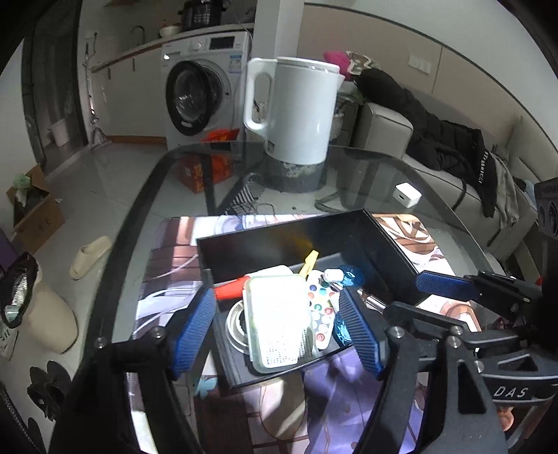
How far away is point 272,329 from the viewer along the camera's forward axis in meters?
0.150

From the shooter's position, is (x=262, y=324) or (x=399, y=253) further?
(x=399, y=253)

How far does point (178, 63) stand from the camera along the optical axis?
32.04 inches

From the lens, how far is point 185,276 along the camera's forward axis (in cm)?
21.8

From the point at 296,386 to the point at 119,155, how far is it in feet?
6.342

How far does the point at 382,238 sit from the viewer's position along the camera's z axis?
0.648 ft

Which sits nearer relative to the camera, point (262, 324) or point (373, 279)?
point (262, 324)

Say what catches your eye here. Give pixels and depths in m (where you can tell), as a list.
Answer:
- white lidded container (276, 321): 0.154 m
- black box (380, 244): 0.200 m
- glass tabletop (366, 168)
- small white charger (406, 196): 0.360 m
- white kettle (296, 112): 0.364 m

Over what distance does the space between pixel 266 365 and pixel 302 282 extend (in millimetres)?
77

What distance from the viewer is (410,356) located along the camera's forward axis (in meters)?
0.055

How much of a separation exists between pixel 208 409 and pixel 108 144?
7.871ft

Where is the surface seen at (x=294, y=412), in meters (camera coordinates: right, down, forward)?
(0.014, 0.151, 0.132)

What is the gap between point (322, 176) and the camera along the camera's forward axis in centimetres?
40.7

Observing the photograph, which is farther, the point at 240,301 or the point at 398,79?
the point at 398,79

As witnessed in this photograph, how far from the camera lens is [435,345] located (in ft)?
0.207

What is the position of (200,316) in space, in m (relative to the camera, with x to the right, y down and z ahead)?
(-0.036, 0.039, 0.089)

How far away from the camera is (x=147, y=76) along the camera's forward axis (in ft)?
3.393

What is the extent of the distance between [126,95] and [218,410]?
206.0 cm
